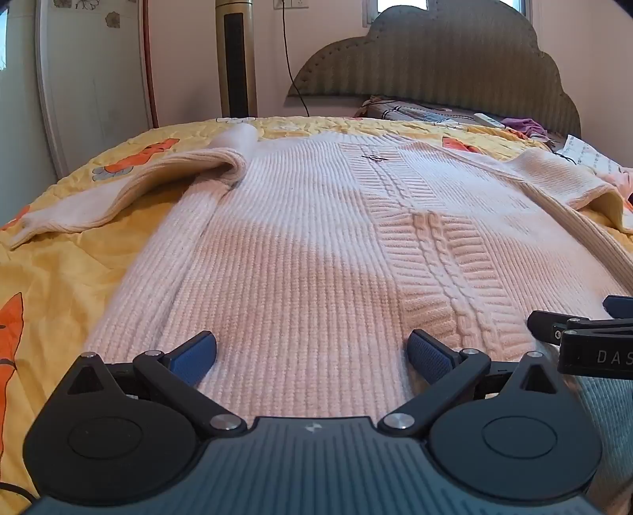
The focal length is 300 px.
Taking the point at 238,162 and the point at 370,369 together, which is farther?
the point at 238,162

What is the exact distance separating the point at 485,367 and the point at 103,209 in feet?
1.15

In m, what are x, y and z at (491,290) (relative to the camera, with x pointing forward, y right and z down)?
(0.167, 0.116, 0.017)

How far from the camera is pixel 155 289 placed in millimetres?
150

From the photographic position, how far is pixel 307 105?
130.5cm

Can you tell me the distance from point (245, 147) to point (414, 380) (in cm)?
27.9

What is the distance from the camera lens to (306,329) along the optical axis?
0.473 ft

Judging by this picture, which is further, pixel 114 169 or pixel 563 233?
pixel 114 169

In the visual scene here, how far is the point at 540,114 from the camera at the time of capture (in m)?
1.30

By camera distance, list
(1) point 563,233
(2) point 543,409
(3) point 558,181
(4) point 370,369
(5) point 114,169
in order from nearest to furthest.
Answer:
(2) point 543,409, (4) point 370,369, (1) point 563,233, (3) point 558,181, (5) point 114,169

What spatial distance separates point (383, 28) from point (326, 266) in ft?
4.83

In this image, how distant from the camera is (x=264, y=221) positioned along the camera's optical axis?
0.716 ft

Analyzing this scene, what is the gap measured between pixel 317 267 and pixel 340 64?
138.3cm

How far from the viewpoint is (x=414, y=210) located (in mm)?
228

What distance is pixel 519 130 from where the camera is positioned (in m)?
0.92

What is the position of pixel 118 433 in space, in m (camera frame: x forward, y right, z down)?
(0.047, -0.043, 0.038)

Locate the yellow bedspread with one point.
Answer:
(51, 286)

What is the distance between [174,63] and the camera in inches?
43.82
